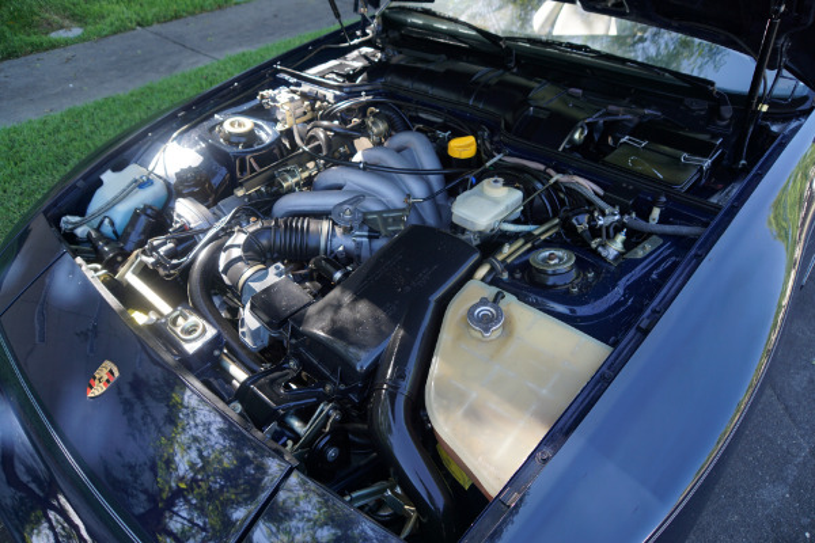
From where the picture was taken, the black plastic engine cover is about 3.9 ft away.
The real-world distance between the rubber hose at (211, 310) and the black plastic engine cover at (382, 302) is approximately 1.1 ft.
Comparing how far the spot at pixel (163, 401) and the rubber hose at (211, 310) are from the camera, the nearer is the spot at pixel (163, 401).
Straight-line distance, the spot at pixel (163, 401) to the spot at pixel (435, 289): 1.4 ft.
